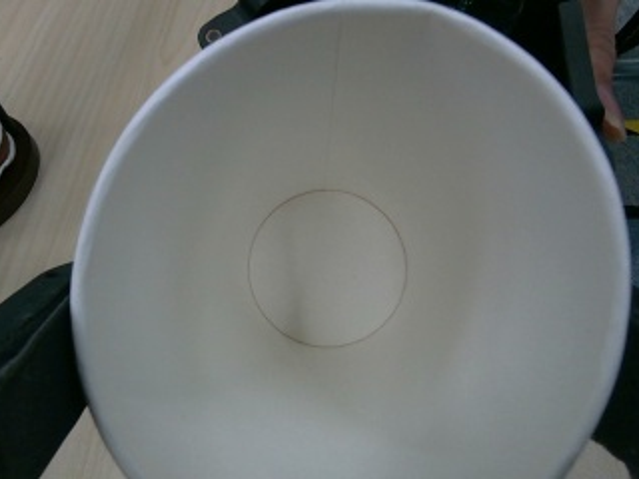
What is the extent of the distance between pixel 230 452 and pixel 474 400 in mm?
47

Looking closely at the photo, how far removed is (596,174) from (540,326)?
2.7 centimetres

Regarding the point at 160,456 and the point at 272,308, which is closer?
the point at 160,456

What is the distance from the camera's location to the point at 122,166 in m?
0.068

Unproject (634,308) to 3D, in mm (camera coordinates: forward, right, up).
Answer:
(70, 48, -11)

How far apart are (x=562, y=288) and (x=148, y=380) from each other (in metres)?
0.073

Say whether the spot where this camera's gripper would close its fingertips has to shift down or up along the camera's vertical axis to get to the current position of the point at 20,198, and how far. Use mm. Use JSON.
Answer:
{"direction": "up", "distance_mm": 32}

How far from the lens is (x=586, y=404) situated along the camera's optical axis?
67mm

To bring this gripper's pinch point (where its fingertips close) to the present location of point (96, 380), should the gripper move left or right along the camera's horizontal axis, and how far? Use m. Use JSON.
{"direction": "left", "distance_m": 0.035}

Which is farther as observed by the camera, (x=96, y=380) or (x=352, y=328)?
(x=352, y=328)

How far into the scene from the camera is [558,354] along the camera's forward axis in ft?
0.241

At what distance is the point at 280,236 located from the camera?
0.129 meters

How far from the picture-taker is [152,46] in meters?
0.321

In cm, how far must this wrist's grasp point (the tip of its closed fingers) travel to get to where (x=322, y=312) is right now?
2.1

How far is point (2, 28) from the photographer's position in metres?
0.339

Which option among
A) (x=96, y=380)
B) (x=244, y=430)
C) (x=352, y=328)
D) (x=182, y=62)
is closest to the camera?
(x=96, y=380)

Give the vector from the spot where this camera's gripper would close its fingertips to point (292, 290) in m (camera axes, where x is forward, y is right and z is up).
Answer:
(0.016, -0.008, -0.008)

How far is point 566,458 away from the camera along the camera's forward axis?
6.8 centimetres

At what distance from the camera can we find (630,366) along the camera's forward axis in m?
0.069

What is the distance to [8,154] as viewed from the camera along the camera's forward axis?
0.803ft

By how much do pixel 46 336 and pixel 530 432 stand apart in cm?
7.7

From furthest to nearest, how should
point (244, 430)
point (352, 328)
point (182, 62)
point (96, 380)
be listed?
point (182, 62)
point (352, 328)
point (244, 430)
point (96, 380)

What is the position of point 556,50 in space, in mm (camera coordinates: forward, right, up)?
(126, 65, 52)

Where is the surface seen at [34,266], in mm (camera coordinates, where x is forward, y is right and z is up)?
(227, -158, -15)

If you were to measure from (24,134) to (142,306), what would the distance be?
0.831ft

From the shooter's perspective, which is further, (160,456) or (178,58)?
(178,58)

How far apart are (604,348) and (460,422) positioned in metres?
0.030
